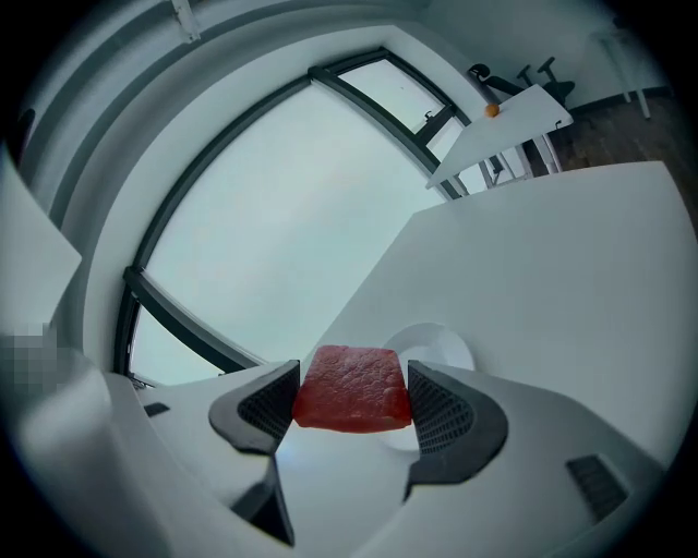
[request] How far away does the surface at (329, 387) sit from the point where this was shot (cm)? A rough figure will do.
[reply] roughly 9 cm
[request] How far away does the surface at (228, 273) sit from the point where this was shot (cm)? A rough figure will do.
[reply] roughly 73 cm
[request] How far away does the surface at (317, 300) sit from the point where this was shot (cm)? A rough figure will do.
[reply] roughly 86 cm
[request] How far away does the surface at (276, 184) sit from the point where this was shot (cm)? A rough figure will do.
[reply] roughly 71 cm
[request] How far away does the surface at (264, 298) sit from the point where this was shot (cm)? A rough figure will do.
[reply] roughly 79 cm
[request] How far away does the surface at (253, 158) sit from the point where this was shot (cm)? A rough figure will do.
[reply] roughly 65 cm
